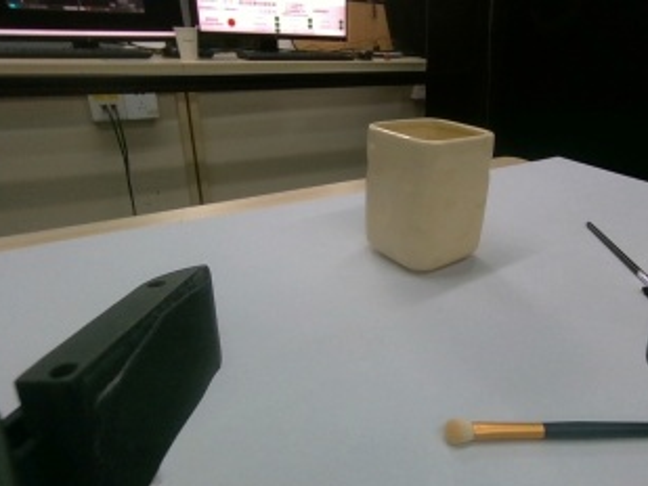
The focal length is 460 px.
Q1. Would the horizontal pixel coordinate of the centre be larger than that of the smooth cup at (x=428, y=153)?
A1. No.

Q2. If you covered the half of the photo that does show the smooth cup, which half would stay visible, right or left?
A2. Left.

